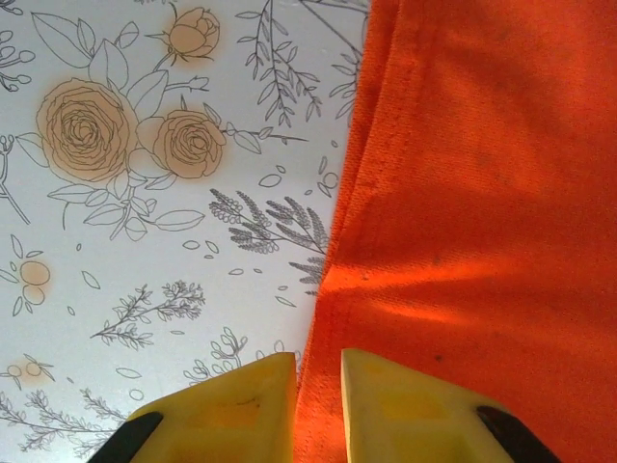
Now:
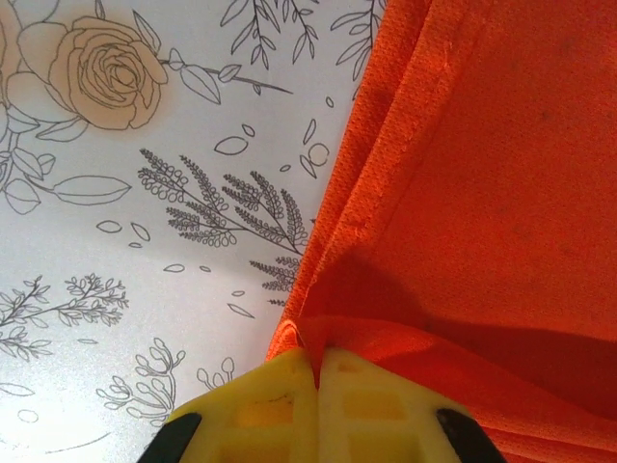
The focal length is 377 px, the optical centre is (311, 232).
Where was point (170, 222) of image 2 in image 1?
[231, 238]
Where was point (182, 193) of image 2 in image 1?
[239, 216]
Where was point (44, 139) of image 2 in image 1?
[150, 189]
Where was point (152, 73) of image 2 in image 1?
[216, 139]
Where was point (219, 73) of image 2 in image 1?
[258, 134]
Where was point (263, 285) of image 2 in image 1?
[300, 280]
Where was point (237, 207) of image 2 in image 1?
[277, 223]
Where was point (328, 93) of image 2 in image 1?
[332, 137]
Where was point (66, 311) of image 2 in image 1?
[162, 309]
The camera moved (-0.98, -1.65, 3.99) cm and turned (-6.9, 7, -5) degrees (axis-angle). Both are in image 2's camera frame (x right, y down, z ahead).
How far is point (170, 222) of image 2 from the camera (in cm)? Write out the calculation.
In image 1: (231, 238)
Lens distortion: small
With the camera's turn undone = (231, 238) rotated by (6.9, -7, 5) degrees = (182, 182)
Parallax in y = 182 − 222 = -40 px
Pixels from centre = 182 − 232 = -50 px
Depth = (focal length × move down − pixels from centre × move ahead) ÷ parallax = (377 × (-1.65) − (-50) × 3.99) ÷ (-40) = (-622.05 − (-199.5)) ÷ (-40) = -422.55 ÷ (-40) = 10.6 cm
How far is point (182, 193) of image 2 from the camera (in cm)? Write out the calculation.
In image 1: (239, 216)
Lens distortion: small
With the camera's turn undone = (239, 216) rotated by (6.9, -7, 5) degrees = (192, 160)
Parallax in y = 160 − 193 = -33 px
Pixels from centre = 160 − 232 = -72 px
Depth = (focal length × move down − pixels from centre × move ahead) ÷ parallax = (377 × (-1.65) − (-72) × 3.99) ÷ (-33) = (-622.05 − (-287.28)) ÷ (-33) = -334.77 ÷ (-33) = 10.1 cm
